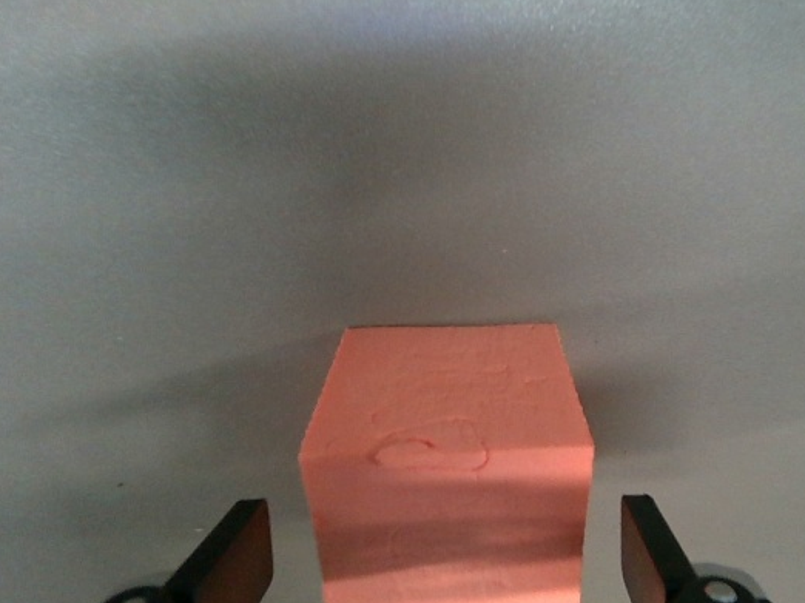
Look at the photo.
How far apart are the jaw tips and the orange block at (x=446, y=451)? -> Approx. 0.047 m.
